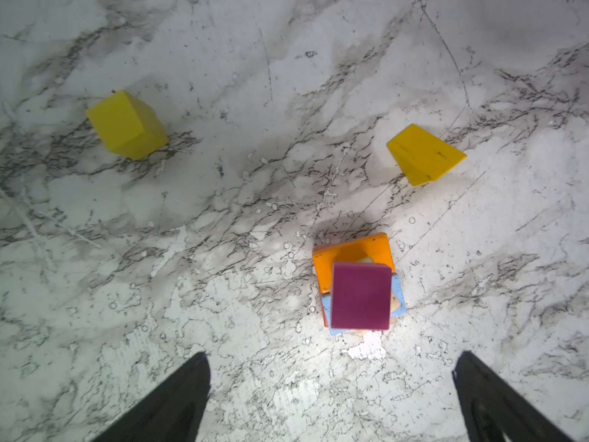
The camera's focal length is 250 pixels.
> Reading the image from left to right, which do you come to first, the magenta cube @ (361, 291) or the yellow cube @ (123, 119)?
the yellow cube
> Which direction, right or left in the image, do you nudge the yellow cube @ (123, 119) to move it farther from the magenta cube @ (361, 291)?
left
